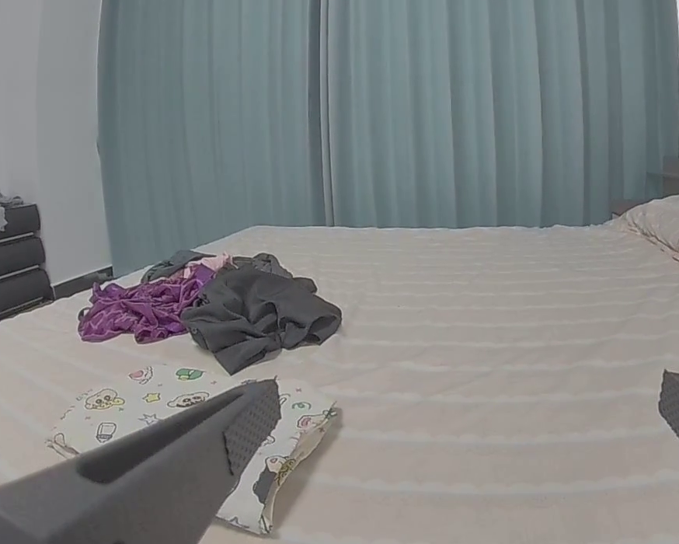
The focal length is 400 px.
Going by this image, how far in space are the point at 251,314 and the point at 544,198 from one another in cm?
145.7

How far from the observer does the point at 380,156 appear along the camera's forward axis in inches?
72.58

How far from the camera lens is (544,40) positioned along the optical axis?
1.420 meters

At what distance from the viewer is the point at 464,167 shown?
1724mm

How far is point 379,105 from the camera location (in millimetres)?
1772

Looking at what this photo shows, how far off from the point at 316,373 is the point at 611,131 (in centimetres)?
168.4

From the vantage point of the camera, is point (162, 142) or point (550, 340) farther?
point (162, 142)

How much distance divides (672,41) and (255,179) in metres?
2.204

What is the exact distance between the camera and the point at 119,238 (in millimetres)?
2609

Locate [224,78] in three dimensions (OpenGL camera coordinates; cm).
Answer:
(-65.4, 98.2, -202.2)

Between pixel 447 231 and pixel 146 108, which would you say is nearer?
pixel 447 231

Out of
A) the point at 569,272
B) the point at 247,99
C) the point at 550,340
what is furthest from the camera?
the point at 247,99

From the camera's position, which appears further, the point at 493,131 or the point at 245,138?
the point at 245,138

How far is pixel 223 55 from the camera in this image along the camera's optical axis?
1989 millimetres

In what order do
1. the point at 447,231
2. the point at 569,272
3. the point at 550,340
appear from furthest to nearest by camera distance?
the point at 447,231 → the point at 569,272 → the point at 550,340

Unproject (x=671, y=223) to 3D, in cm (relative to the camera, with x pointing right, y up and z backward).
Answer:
(96.5, 10.5, -91.7)

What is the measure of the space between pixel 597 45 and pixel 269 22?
64.10 inches

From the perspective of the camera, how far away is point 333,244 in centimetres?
143.3

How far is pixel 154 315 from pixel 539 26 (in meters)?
1.791

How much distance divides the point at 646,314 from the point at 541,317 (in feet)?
0.666

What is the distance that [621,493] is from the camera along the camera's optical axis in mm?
299

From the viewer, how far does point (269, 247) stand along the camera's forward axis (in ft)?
4.752

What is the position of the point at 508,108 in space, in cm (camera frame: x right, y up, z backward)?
(73.2, 72.0, -157.5)
